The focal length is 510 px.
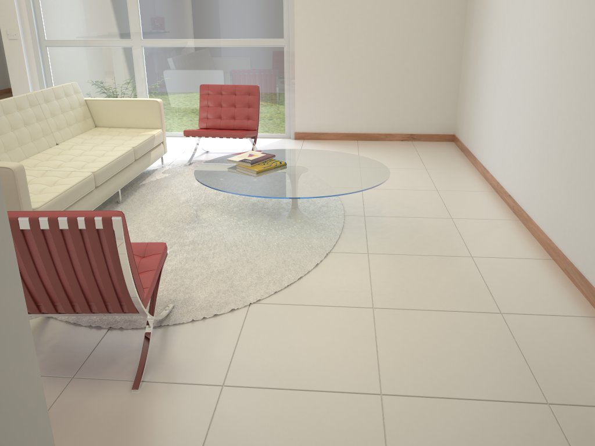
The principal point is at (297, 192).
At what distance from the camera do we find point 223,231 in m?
3.90

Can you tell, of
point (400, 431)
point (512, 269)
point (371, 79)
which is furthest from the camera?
point (371, 79)

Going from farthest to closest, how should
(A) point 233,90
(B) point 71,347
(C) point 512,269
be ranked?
1. (A) point 233,90
2. (C) point 512,269
3. (B) point 71,347

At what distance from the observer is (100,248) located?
212 cm

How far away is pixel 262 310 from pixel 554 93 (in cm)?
245

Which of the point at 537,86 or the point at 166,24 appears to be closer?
the point at 537,86

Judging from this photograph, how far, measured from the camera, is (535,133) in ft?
12.6

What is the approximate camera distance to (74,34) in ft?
21.9

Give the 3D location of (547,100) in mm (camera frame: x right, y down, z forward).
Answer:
(1763, -648, 3624)

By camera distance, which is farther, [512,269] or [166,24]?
[166,24]

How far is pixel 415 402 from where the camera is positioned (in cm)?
219

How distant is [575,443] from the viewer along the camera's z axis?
197 centimetres

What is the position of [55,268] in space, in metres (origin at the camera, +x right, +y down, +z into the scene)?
(-1.03, 0.32, 2.19)

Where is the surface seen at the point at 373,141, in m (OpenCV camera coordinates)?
(0.99, -0.67, 6.68)

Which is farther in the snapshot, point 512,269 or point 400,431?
point 512,269

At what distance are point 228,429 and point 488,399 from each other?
111cm

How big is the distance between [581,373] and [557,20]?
92.2 inches

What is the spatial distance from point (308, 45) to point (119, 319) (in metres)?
4.54

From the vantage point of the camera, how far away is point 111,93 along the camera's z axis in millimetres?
6889

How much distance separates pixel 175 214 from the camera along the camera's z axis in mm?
4245

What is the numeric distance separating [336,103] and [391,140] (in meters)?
0.87

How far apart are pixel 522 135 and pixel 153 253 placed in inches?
119

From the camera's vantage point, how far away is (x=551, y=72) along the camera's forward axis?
356 cm
